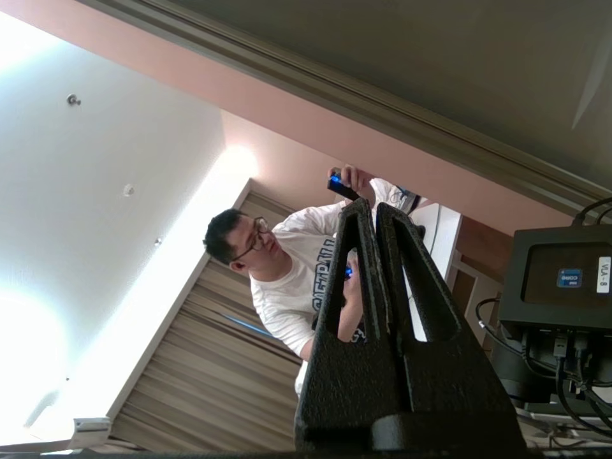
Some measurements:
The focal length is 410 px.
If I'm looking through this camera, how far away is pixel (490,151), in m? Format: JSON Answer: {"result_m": 0.968}
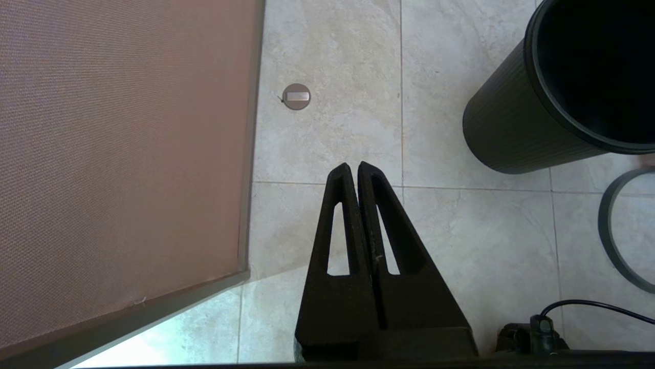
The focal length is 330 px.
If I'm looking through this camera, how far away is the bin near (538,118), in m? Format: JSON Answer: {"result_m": 0.447}
